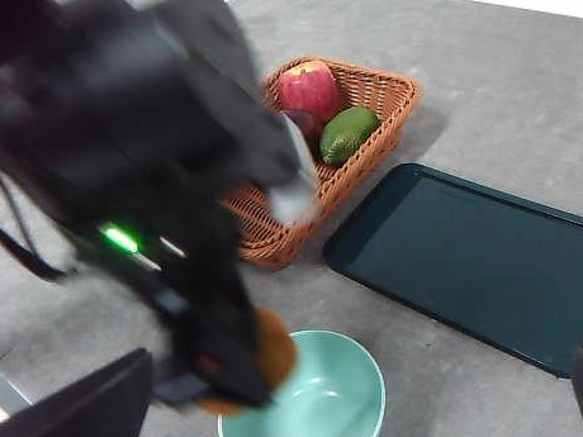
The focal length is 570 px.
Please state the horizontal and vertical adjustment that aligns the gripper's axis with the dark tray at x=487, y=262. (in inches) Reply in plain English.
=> Go 4.5 inches right and 5.9 inches down.
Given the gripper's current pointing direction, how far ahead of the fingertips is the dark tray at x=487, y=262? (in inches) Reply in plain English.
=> Still 14.8 inches.
